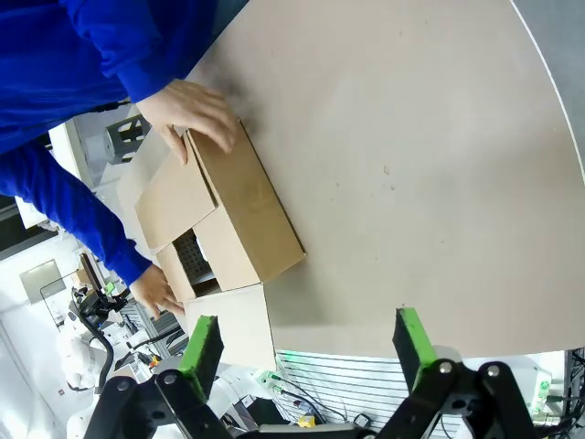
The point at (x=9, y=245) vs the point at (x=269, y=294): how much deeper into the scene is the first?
336 cm
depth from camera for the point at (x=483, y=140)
30 cm
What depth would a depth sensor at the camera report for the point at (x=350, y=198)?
44 cm
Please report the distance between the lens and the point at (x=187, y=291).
67 cm
